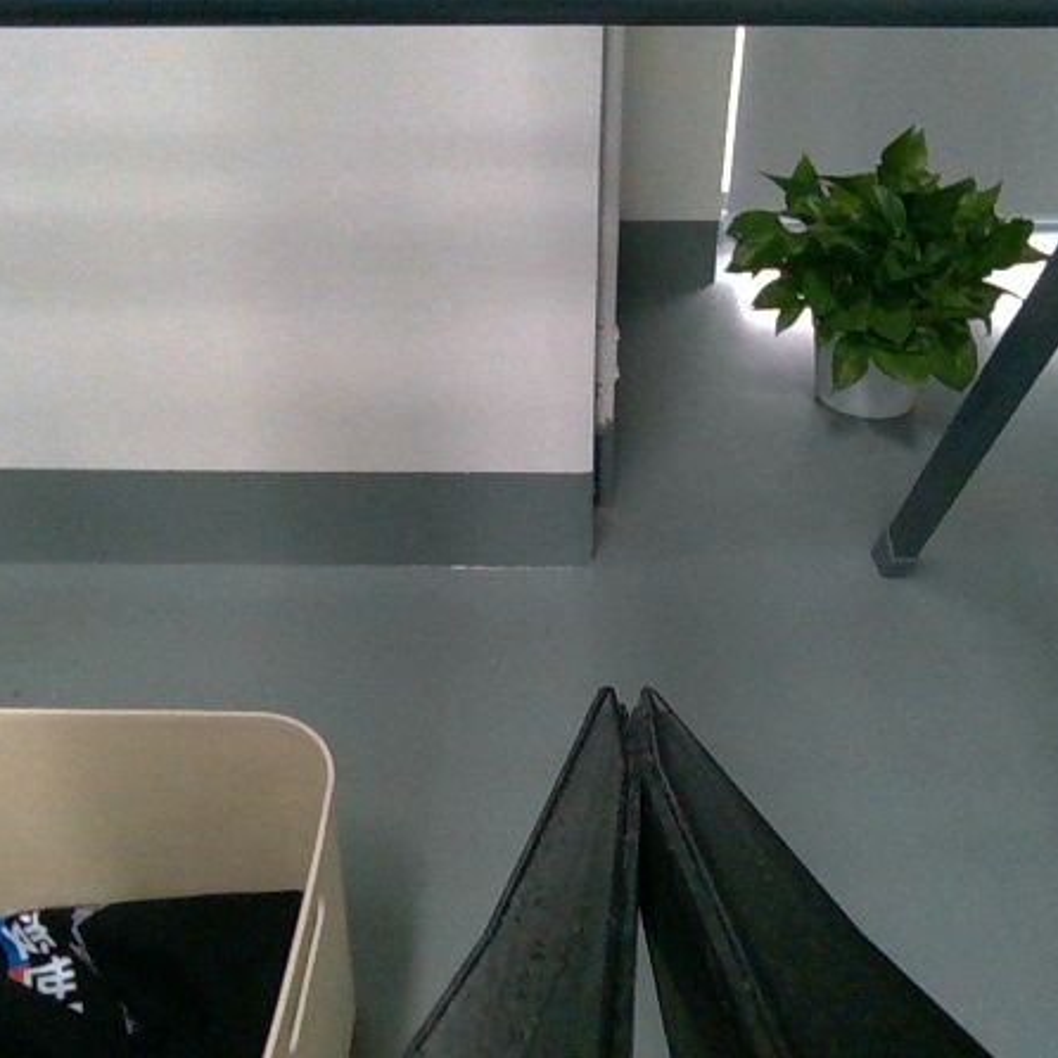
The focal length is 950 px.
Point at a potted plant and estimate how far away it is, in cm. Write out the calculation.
Position in the image: (888, 252)
Endpoints: (812, 319), (997, 190)
Size in pixels = sqrt((997 - 812)^2 + (319 - 190)^2) = 226 px
Physical size: about 28.4 cm
Depth = focal length * physical size / size in pixels = 950 * 28.4 / 226 = 119.4 cm
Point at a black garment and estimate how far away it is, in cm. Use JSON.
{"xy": [150, 976], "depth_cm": 54.9}
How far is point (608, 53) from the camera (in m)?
0.790
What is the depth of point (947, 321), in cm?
121.0
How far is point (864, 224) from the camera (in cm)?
121.9
